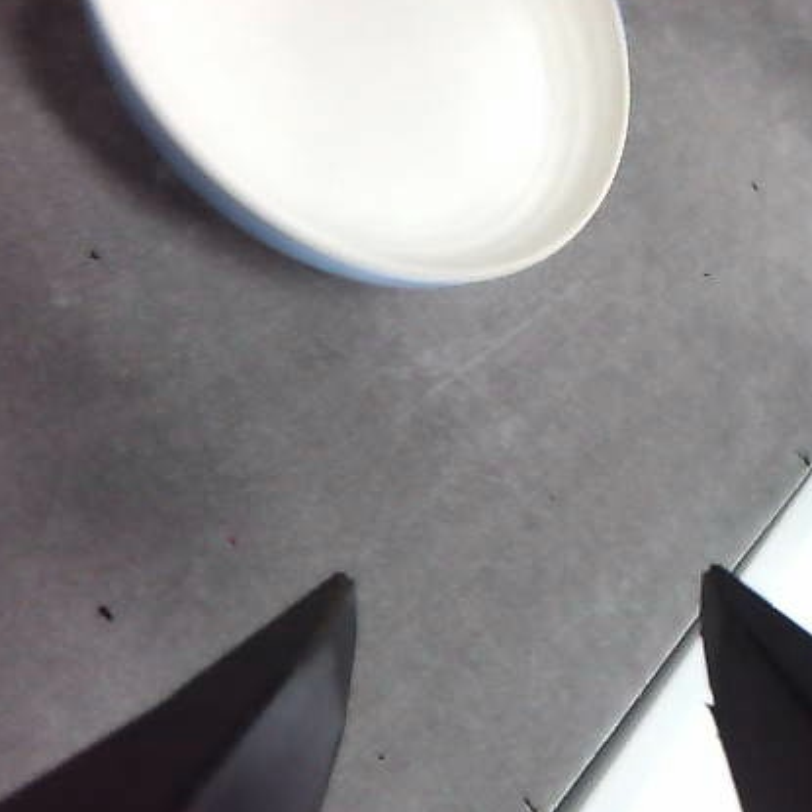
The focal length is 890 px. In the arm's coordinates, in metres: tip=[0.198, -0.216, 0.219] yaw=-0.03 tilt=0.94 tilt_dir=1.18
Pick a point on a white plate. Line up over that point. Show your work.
White plate: pixel (392, 89)
Where the gripper would land: (262, 747)
Gap right in the picture ~ 0.013 m
Gap up in the picture ~ 0.262 m
Picture right, in the arm's axes = (cos(yaw), sin(yaw)) = (cos(-0.03), sin(-0.03)) = (1.000, -0.030)
Picture up, in the arm's axes = (-sin(yaw), cos(yaw)) = (0.030, 1.000)
Move = gap right * picture right + gap up * picture up = 0.013 * (1.000, -0.030) + 0.262 * (0.030, 1.000) = (0.021, 0.262) m
Goal = tip + move = (0.198, -0.216) + (0.021, 0.262) = (0.219, 0.046) m
Distance to move = sqrt(0.021**2 + 0.262**2) = 0.263 m
Already lined up (within 0.02 m)? 0.263 >= 0.02, so no
